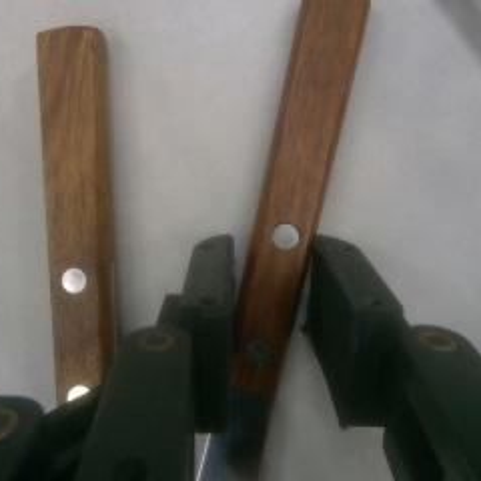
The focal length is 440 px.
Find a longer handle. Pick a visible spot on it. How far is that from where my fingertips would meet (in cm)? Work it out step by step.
Where the fingertips would meet: pixel (268, 266), depth ≈ 11.2 cm
Longer handle: pixel (71, 45), depth ≈ 10.3 cm
Forward = object depth - fingertip depth = 10.3 - 11.2 = -0.9 cm
Right of the fingertips ≈ -4.8 cm
Down from the fingertips ≈ -5.3 cm
Distance = √(forward² + right² + down²) = √((-0.9)² + (-4.8)² + (-5.3)²) = 7.2 cm
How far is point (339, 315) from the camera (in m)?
0.07
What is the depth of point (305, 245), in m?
0.09
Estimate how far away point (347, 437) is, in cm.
11.0
